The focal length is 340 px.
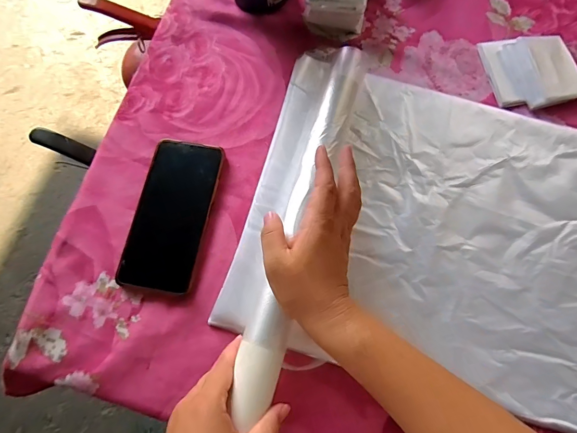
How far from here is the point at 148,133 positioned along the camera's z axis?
391 millimetres

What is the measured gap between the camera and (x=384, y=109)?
1.261 ft

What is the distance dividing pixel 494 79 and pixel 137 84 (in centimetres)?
42.1

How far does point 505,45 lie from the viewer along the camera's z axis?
0.398m

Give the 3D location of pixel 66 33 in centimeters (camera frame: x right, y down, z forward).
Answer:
(-72.6, -59.7, 112.0)

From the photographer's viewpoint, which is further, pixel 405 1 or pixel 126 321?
pixel 405 1

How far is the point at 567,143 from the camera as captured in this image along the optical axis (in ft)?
1.231

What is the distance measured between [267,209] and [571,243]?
1.024 ft

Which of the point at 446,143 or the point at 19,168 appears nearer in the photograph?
the point at 446,143

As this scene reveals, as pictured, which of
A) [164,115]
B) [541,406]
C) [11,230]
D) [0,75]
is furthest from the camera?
[0,75]

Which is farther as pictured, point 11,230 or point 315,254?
point 11,230

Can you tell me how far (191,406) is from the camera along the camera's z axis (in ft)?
0.811

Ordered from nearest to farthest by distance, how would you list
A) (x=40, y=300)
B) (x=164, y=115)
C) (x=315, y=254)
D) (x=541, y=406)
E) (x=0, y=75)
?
(x=315, y=254) → (x=541, y=406) → (x=40, y=300) → (x=164, y=115) → (x=0, y=75)

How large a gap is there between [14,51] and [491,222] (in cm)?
144.2

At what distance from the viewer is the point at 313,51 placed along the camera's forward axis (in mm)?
414

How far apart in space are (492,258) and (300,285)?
0.213m

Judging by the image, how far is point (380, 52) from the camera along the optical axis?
0.411 m

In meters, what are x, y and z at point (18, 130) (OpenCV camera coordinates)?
(-0.788, -0.250, 1.002)

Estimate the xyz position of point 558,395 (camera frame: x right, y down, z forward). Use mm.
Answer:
(242, 161, 308)

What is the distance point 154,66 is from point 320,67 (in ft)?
0.662

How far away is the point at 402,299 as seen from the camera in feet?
1.094

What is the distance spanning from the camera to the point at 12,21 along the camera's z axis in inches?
44.61

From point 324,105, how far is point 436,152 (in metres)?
0.134
